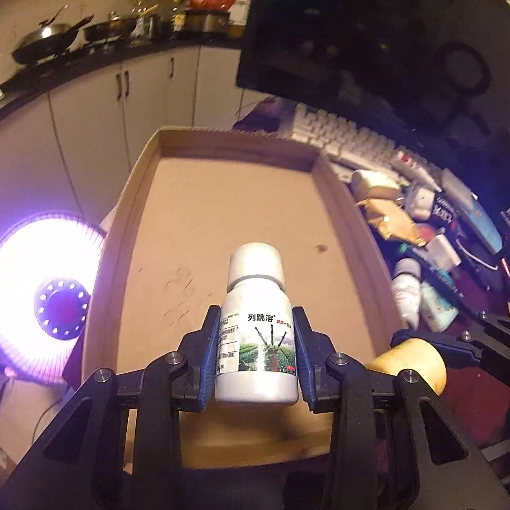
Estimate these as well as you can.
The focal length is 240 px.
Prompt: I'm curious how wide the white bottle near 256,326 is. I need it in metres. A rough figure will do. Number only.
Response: 0.03

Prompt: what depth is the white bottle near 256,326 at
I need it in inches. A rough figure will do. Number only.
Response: 4

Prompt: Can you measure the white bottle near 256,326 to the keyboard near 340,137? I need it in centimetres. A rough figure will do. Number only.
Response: 35

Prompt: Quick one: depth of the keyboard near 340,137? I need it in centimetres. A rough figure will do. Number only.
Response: 33

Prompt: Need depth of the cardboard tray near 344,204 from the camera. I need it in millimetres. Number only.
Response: 234

